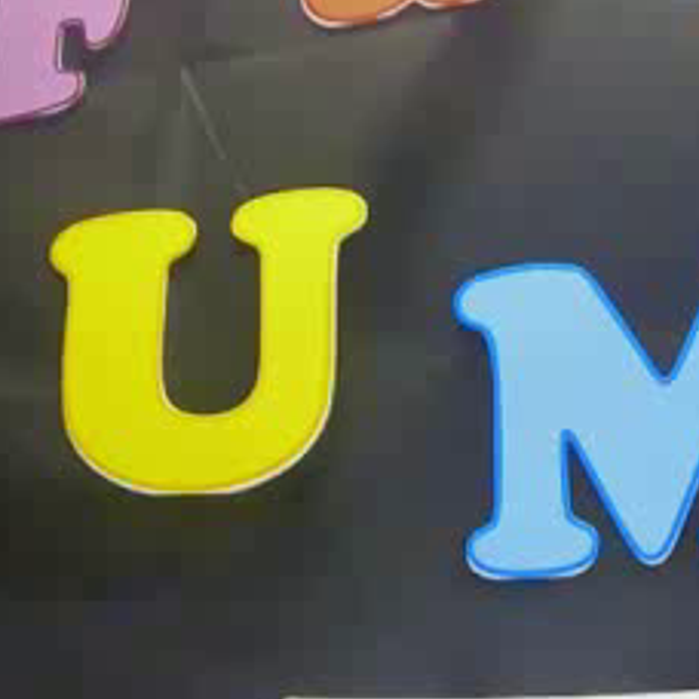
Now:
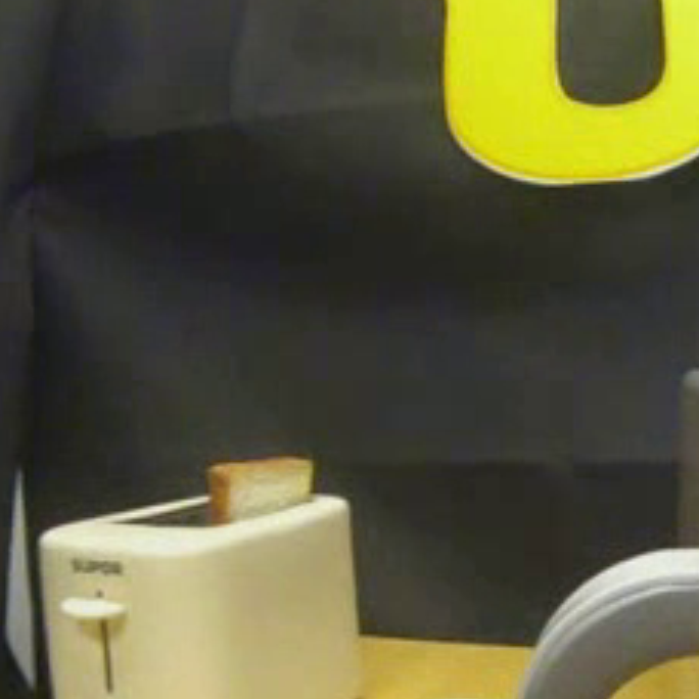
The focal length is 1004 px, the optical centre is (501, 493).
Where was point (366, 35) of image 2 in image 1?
[2, 311]
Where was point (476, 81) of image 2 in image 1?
[89, 382]
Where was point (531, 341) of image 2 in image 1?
[130, 637]
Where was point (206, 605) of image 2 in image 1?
out of view
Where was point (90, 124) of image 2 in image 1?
out of view
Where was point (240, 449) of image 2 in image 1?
out of view
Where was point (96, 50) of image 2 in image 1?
out of view
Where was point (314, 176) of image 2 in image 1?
out of view
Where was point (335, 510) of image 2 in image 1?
out of view
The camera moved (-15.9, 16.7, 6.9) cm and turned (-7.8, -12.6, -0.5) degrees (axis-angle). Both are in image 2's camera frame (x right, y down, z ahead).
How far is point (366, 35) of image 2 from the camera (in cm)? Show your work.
In image 1: (2, 311)
Lens distortion: too large to triangulate
Estimated depth ≈ 84.3 cm
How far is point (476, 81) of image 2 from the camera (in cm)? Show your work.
In image 1: (89, 382)
Lens distortion: too large to triangulate
Estimated depth ≈ 81.5 cm
